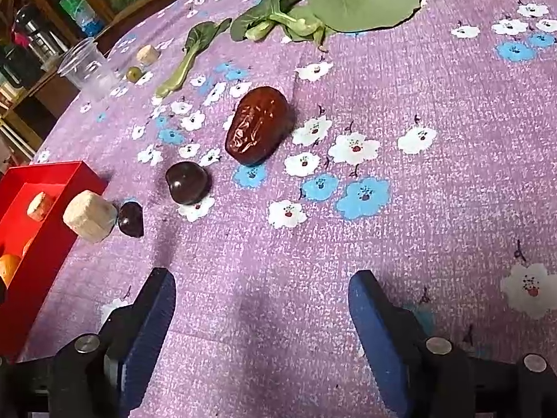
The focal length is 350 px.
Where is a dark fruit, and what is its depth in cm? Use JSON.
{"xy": [187, 179], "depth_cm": 21.0}
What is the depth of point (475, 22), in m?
0.197
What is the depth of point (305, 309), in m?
0.139
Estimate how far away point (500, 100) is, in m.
0.151
